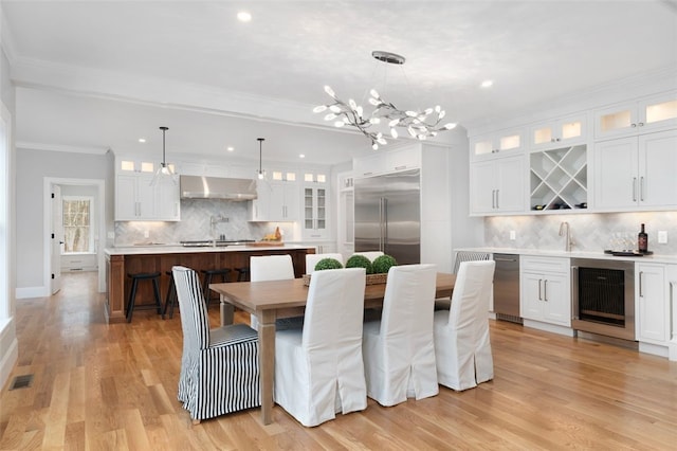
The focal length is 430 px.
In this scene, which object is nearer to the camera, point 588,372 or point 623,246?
point 588,372

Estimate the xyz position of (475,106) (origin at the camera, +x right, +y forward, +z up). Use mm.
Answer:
(1617, 5070, 1405)

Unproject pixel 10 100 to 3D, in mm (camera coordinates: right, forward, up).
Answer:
(-2764, 3613, 1055)

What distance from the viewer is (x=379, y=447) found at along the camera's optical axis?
236 centimetres

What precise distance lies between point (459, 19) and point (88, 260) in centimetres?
1128

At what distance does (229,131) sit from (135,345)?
3156mm

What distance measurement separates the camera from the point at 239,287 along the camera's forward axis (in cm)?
329

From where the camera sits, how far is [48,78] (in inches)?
146

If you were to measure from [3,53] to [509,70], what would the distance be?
164 inches

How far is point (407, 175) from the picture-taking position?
6301mm

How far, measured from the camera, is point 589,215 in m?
4.95

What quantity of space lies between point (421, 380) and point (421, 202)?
332 centimetres

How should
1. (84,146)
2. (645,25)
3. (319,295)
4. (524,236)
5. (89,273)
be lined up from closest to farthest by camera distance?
(319,295) → (645,25) → (524,236) → (84,146) → (89,273)

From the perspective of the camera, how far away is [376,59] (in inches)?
144

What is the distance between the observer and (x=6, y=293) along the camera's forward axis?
3490mm

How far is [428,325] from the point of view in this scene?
3113mm

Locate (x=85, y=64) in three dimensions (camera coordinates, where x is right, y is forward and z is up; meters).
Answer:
(-2.19, 3.71, 1.40)

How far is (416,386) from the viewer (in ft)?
9.90

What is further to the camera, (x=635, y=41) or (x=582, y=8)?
(x=635, y=41)

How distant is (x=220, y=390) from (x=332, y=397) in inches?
27.9

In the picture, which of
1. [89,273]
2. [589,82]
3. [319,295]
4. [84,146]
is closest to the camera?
[319,295]

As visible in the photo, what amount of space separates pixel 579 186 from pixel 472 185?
1348 mm

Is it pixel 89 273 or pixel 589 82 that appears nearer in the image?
pixel 589 82
